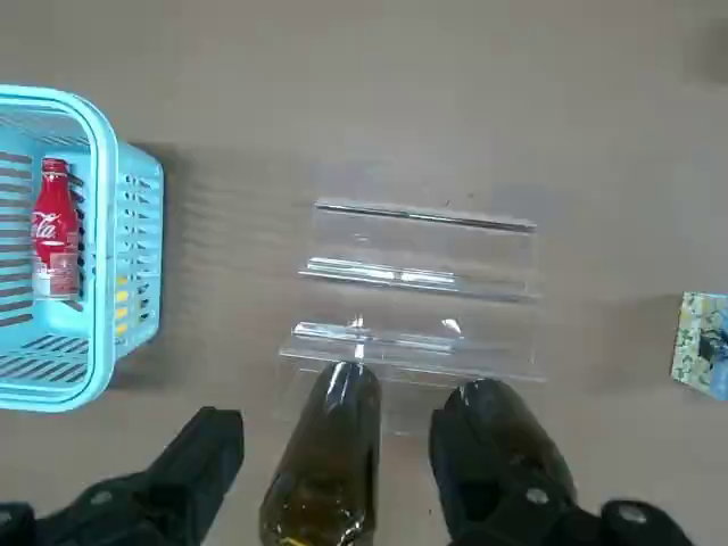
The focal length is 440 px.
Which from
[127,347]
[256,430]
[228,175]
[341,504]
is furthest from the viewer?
[256,430]

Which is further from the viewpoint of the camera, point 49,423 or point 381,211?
point 49,423

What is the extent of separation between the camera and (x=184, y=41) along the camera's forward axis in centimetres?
57.8

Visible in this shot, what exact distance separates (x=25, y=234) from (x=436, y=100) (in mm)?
576

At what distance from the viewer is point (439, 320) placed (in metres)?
0.606

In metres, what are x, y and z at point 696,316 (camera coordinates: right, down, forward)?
(0.426, 0.051, 0.564)

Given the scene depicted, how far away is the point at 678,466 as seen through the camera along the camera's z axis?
0.617 meters

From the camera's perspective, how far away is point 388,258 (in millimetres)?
599

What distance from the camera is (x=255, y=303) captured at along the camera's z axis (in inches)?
24.14

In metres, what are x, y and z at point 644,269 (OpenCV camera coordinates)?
(0.372, -0.012, 0.587)

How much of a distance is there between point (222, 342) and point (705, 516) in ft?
2.399

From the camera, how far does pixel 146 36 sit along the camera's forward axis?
1.899 feet

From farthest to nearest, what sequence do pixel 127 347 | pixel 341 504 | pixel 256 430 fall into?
pixel 256 430
pixel 127 347
pixel 341 504

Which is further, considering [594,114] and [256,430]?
[256,430]

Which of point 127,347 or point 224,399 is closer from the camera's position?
point 127,347

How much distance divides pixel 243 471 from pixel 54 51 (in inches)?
25.10

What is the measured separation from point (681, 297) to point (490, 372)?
10.84 inches

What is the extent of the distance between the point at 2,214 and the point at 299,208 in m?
0.370

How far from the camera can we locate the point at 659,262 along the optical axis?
1.919ft

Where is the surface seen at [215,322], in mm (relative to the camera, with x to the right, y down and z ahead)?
(-214, 63, 619)

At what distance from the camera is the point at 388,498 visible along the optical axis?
639 mm

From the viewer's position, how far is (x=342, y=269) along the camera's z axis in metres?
0.603

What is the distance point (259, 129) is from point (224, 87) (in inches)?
2.84
